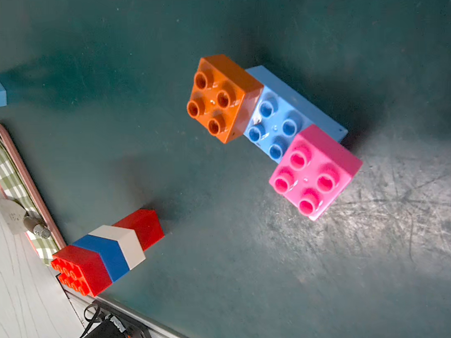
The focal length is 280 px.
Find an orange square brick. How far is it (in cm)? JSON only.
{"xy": [227, 91], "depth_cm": 14.4}
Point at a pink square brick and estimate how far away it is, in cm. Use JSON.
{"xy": [318, 167], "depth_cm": 13.4}
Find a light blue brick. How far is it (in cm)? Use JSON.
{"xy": [285, 112], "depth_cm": 15.4}
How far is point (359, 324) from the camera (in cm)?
20.3
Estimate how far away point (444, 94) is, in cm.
12.5
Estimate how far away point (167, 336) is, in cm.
43.1
